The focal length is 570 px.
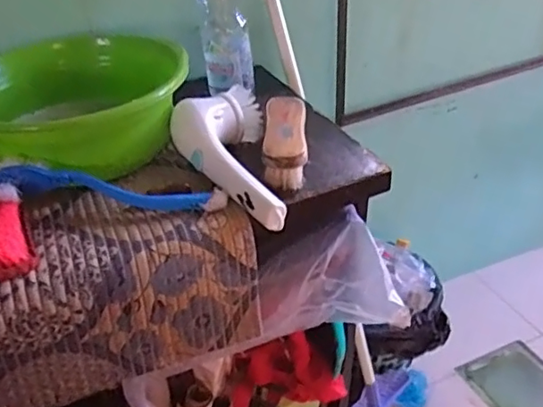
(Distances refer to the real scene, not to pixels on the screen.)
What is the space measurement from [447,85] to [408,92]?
0.385ft

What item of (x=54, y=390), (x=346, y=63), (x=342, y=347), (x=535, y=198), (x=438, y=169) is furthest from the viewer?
(x=535, y=198)

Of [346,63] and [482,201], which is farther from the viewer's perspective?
[482,201]

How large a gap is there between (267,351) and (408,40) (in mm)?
673

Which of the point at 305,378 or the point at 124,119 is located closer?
the point at 124,119

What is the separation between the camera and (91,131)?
62.7cm

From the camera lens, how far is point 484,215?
5.127 feet

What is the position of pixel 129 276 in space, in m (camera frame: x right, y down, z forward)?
(-0.140, 0.072, 0.573)

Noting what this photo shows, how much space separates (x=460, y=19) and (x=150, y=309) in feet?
3.03

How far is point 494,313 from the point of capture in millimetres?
1518

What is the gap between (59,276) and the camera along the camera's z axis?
56.2cm

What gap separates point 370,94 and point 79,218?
2.243 ft

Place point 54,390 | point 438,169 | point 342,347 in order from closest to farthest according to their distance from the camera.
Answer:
1. point 54,390
2. point 342,347
3. point 438,169

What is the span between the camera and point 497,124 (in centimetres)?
142.9

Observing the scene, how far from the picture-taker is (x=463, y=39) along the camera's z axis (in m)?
1.21

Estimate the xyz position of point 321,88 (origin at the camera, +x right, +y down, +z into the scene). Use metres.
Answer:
(0.093, -0.215, 1.068)

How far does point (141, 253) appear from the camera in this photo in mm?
581

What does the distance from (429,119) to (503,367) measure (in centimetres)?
63.5

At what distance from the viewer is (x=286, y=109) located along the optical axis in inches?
28.22

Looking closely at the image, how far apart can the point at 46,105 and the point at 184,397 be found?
0.46m

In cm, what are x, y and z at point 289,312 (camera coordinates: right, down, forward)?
(2.4, 14.1, 73.5)

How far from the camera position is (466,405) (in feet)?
4.18

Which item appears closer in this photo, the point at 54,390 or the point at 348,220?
the point at 54,390
